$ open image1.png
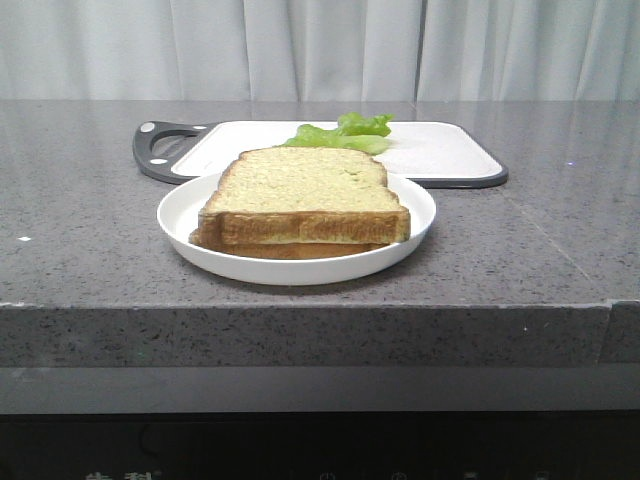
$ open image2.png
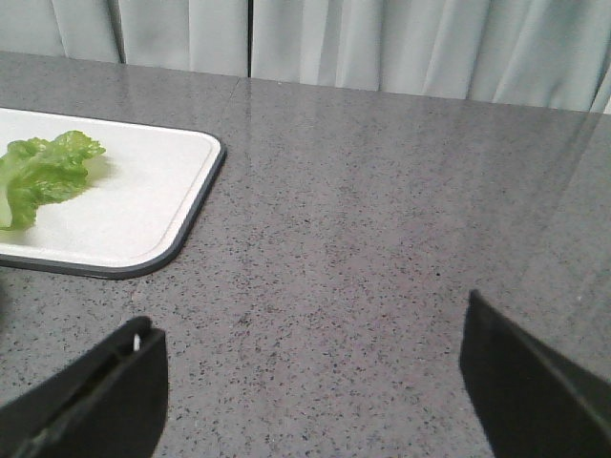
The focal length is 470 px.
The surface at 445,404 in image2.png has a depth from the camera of 29.4 centimetres.
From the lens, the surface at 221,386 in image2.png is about 29.1 centimetres away.
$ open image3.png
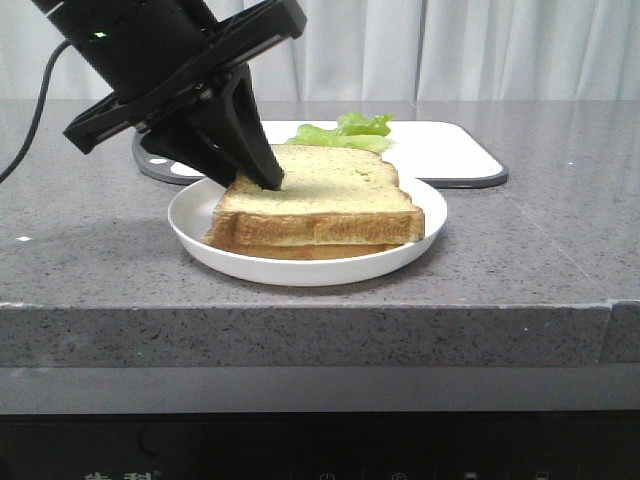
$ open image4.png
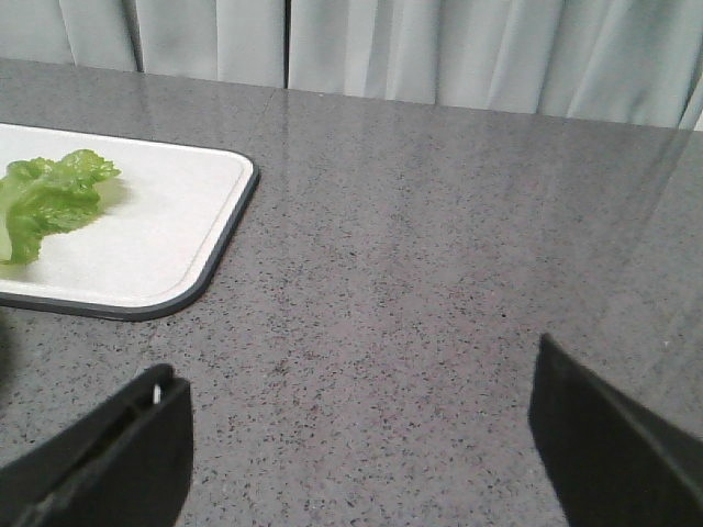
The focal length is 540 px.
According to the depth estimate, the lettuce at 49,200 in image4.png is 42.7 centimetres from the camera.
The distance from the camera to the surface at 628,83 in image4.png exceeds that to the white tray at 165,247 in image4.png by 27.0 centimetres.
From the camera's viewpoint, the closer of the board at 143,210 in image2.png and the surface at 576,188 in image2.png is the board at 143,210 in image2.png.
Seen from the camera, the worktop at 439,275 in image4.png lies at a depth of 42.1 centimetres.
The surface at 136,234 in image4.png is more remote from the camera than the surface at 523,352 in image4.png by 6.4 centimetres.
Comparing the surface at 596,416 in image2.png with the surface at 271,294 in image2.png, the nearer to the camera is the surface at 596,416 in image2.png.
